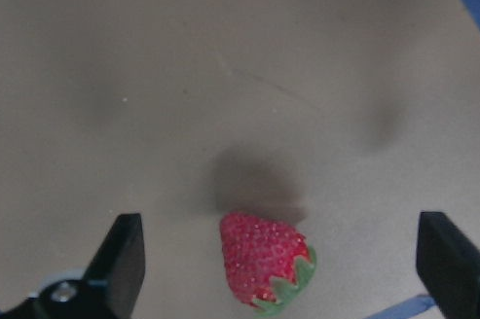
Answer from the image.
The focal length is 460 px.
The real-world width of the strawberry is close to 3.5 centimeters.
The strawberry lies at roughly 14.9 centimeters from the camera.
